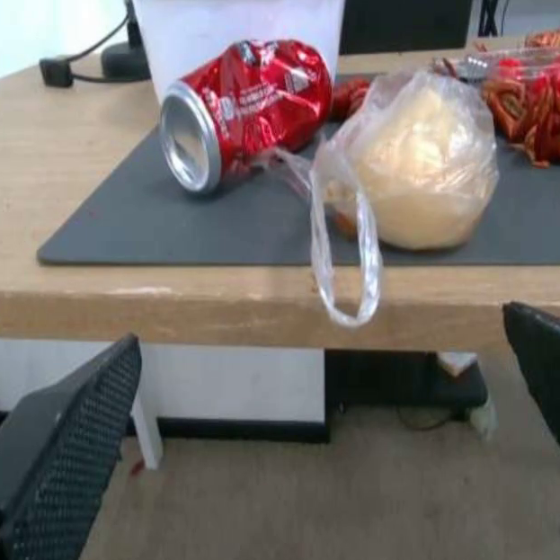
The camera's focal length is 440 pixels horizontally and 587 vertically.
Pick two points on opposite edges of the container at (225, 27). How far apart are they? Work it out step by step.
Physical size: about 18.4 cm
Edges: (143, 39), (341, 12)
Apparent size = sqrt((341 - 143)^2 + (39 - 12)^2) = 200 px
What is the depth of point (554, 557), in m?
0.924
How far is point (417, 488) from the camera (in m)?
1.055
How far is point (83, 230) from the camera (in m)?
0.264
